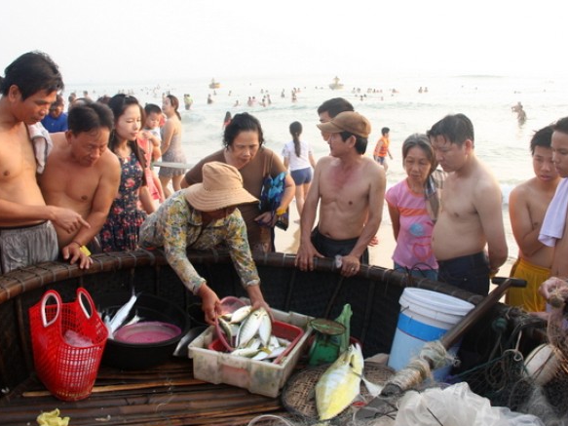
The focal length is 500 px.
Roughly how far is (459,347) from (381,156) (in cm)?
1236

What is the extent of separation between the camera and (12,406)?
3.09 m

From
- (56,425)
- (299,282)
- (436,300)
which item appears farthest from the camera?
(299,282)

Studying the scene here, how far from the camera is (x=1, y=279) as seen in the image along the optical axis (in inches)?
127

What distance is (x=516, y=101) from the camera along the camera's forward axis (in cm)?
4592

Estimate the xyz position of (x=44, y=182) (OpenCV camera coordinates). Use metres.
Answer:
(-1.87, -0.24, 3.83)

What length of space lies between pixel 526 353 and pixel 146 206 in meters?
3.75

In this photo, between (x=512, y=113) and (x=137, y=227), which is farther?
(x=512, y=113)

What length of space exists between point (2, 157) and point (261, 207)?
2.31 metres

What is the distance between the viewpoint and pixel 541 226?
385 cm

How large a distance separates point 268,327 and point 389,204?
71.4 inches

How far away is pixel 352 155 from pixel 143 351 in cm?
243

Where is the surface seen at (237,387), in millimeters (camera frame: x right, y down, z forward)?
(-333, 1240, 3521)

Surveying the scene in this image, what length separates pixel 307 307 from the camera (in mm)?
4472

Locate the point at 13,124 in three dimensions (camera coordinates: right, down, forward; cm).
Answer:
(-187, -61, 337)

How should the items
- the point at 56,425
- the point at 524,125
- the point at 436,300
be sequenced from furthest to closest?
the point at 524,125, the point at 436,300, the point at 56,425

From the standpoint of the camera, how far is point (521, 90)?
195ft

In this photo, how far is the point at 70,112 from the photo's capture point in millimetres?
3715

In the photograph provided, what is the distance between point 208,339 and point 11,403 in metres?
1.33

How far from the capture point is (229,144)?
180 inches

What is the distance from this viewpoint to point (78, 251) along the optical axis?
12.3 ft

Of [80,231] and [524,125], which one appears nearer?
[80,231]

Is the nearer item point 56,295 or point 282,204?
point 56,295
